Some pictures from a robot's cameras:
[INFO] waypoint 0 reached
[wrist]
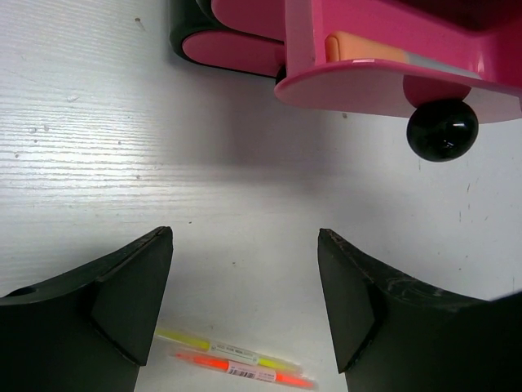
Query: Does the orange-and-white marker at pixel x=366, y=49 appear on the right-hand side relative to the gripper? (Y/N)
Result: Y
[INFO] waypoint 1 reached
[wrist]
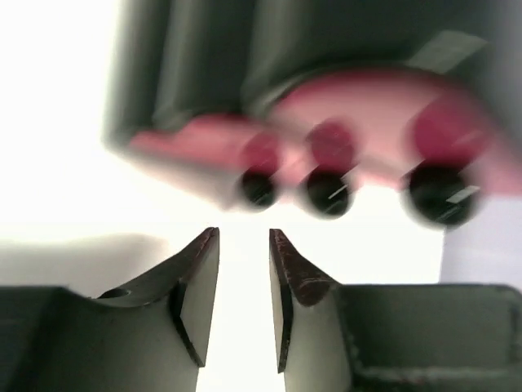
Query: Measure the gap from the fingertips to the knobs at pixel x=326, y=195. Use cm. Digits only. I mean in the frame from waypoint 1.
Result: 5.3
